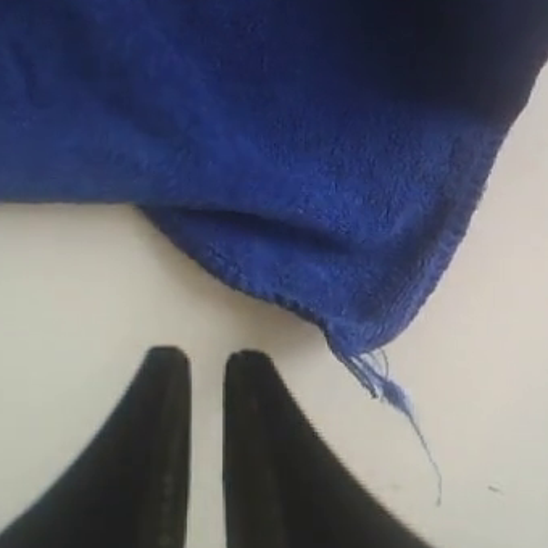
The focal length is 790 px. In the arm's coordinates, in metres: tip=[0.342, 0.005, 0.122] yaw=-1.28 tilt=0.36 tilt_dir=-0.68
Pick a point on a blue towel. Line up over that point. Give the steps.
Blue towel: at (279, 49)
Going straight down, the gripper lands at: (78, 244)
Offset right in the picture ≈ 0.061 m
Offset up in the picture ≈ 0.058 m
Picture right, in the arm's axes = (cos(yaw), sin(yaw)) = (cos(-1.28), sin(-1.28)) = (0.287, -0.958)
Picture up, in the arm's axes = (-sin(yaw), cos(yaw)) = (0.958, 0.287)
Move = offset right × picture right + offset up × picture up = 0.061 × (0.287, -0.958) + 0.058 × (0.958, 0.287) = (0.073, -0.042) m
Goal = tip + move = (0.342, 0.005) + (0.073, -0.042) = (0.415, -0.037) m
Length of the move = √(0.073² + (-0.042)²) = 0.084 m
Lined up before the move (within 0.02 m)? 0.084 ≥ 0.02, so no
